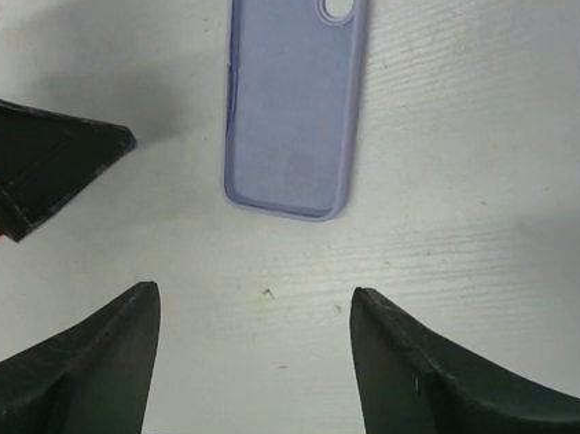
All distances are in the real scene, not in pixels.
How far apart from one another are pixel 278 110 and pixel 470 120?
103 mm

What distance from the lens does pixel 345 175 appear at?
0.300m

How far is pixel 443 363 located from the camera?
8.9cm

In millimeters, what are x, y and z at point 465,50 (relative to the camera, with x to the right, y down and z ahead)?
(85, -82, 269)

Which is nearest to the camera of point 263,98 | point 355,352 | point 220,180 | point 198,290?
point 355,352

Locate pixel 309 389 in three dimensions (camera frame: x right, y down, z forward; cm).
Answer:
(1.2, 10.9, 34.1)

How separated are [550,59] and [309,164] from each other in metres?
0.129

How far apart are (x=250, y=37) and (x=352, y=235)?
0.412 feet

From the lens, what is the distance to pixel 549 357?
0.929 ft

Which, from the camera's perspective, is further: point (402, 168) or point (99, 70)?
point (99, 70)

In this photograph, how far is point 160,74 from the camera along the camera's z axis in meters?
0.334

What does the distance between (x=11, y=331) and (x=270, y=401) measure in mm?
236

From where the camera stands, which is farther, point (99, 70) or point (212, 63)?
point (99, 70)

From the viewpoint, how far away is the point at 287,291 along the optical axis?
1.090 ft

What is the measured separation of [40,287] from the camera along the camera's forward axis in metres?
0.414

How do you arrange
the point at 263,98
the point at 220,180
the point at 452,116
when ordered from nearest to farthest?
the point at 452,116, the point at 263,98, the point at 220,180

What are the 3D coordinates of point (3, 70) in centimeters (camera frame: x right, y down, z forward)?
(-20.8, -10.6, 38.2)

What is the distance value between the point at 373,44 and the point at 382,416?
0.219 metres

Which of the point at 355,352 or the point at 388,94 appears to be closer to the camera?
the point at 355,352

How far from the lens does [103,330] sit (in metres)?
0.101

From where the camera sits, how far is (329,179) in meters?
0.305

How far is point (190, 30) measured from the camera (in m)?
0.321

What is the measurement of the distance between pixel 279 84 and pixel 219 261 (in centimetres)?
11.8
